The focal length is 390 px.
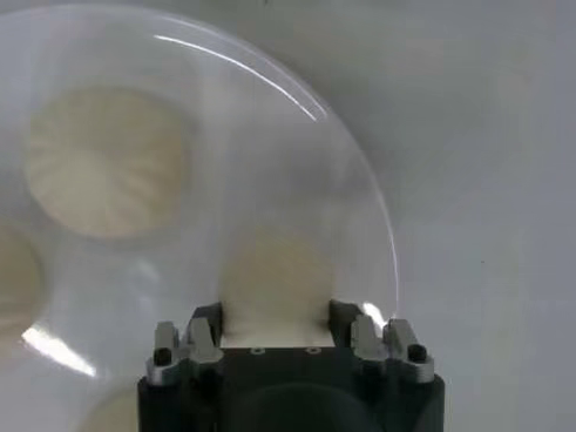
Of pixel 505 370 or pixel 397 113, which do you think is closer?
pixel 397 113

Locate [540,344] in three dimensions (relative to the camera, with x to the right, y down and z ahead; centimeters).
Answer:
(19.0, 9.7, 30.3)

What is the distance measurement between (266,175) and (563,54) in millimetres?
243

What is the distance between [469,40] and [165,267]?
253 millimetres

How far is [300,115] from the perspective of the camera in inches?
8.76

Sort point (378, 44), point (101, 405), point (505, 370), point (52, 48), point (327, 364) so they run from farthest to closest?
point (505, 370)
point (378, 44)
point (101, 405)
point (52, 48)
point (327, 364)

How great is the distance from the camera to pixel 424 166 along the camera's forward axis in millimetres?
270

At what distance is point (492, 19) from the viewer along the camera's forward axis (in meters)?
0.281

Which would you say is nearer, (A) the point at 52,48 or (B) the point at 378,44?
(A) the point at 52,48

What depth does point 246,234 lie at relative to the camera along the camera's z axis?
0.231 meters

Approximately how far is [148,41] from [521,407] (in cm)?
35.8

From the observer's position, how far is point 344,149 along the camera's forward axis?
0.749ft

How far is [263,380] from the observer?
0.143 m

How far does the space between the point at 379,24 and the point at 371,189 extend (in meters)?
0.112

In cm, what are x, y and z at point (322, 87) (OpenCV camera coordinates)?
(2.1, -8.1, 24.8)

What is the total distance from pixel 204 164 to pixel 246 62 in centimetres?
6.1

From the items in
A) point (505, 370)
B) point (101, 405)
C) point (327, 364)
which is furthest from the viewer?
point (505, 370)

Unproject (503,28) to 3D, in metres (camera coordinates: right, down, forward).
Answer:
(0.151, -0.131, 0.283)

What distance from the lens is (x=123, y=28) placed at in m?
0.192

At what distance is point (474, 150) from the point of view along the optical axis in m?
0.281

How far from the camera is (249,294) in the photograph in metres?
0.222

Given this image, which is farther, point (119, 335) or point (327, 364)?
point (119, 335)
